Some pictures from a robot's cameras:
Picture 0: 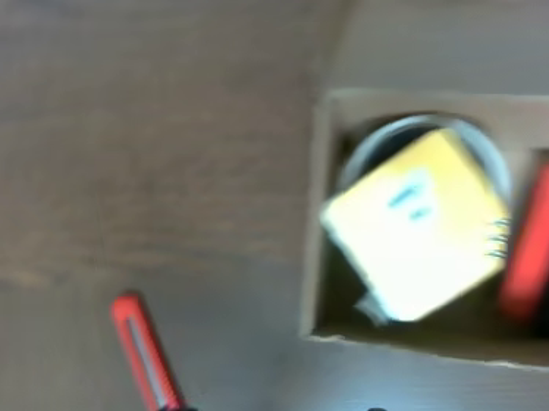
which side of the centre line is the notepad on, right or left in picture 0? right
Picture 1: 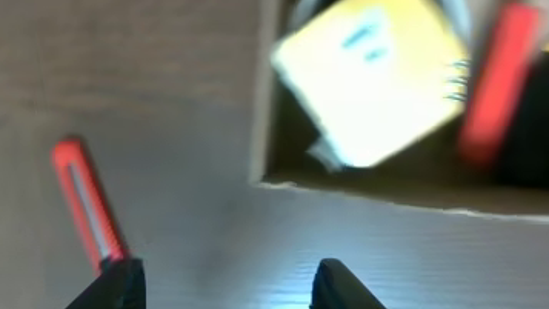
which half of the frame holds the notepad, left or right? right
